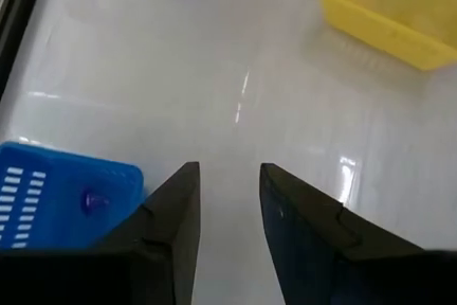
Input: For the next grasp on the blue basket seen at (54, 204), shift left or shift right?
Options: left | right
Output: left
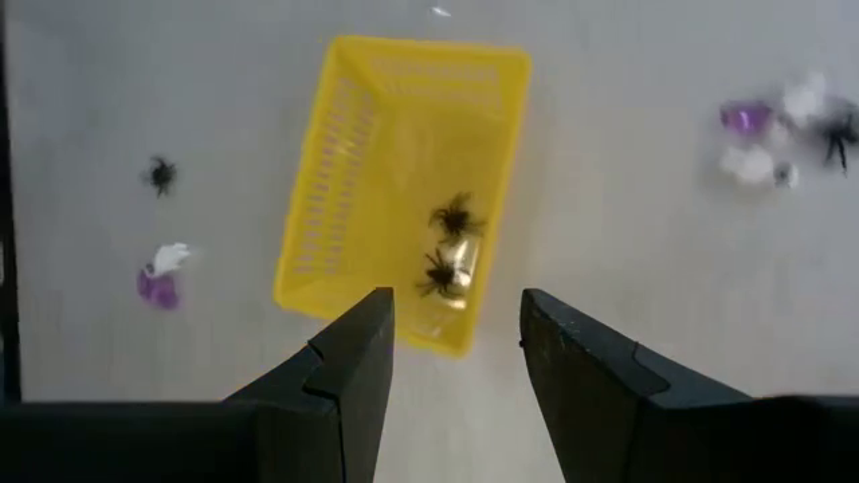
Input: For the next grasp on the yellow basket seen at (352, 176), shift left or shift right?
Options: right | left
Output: left
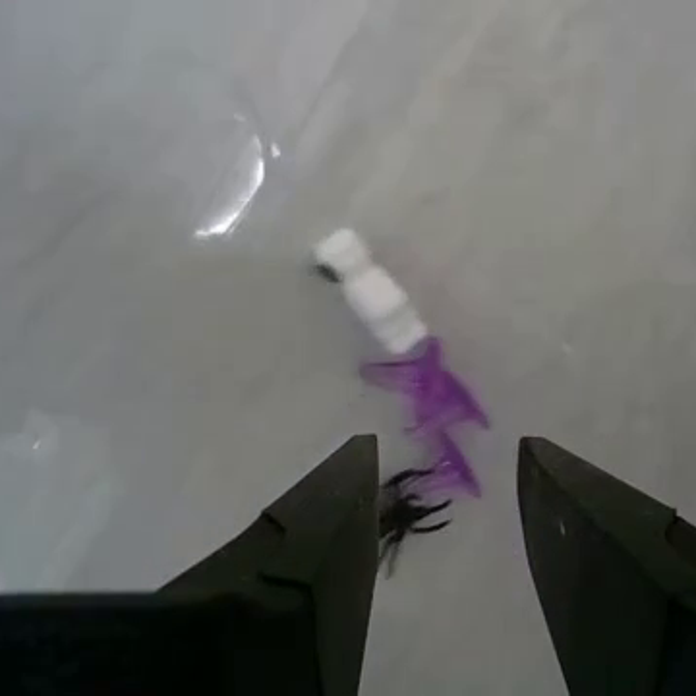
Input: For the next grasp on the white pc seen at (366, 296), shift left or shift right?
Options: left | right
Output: left
